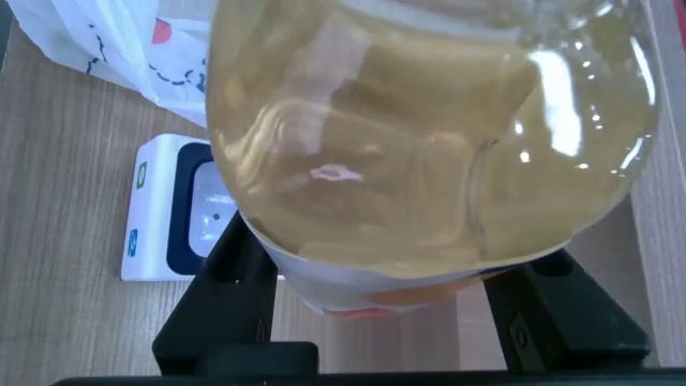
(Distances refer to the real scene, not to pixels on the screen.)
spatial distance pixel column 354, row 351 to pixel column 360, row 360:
1.0 cm.
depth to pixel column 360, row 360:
32.2 cm.
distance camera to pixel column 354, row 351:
32.5 cm.
